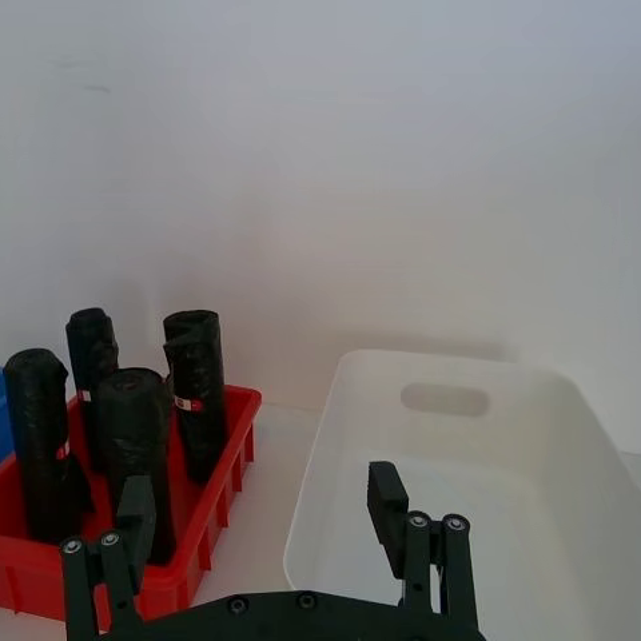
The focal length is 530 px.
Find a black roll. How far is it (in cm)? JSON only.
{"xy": [192, 333], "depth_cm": 42.9}
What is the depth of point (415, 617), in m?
0.109
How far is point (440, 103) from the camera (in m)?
0.467
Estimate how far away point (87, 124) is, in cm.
56.8
